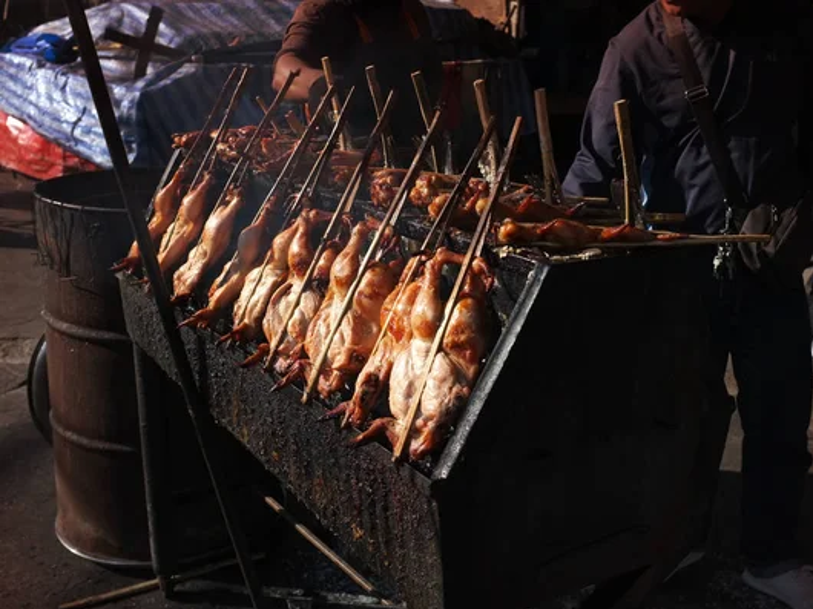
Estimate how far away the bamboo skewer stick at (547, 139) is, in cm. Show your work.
Edges: (541, 88), (553, 203)
Physical size ≈ 37.2 cm
Size in the image = √((553 - 541)² + (203 - 88)²) = 116 px
Focal length ≈ 910 px
Depth = focal length · physical size / size in the image = 910 · 37.2 / 116 = 291.8 cm
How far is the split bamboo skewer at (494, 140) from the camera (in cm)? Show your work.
Edges: (481, 78), (494, 180)
Physical size ≈ 33.5 cm
Size in the image = √((494 - 481)² + (180 - 78)²) = 103 px
Depth = focal length · physical size / size in the image = 910 · 33.5 / 103 = 296.0 cm
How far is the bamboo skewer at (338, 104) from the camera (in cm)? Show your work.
Edges: (324, 56), (346, 151)
Physical size ≈ 41.2 cm
Size in the image = √((346 - 324)² + (151 - 56)²) = 98 px
Depth = focal length · physical size / size in the image = 910 · 41.2 / 98 = 382.6 cm
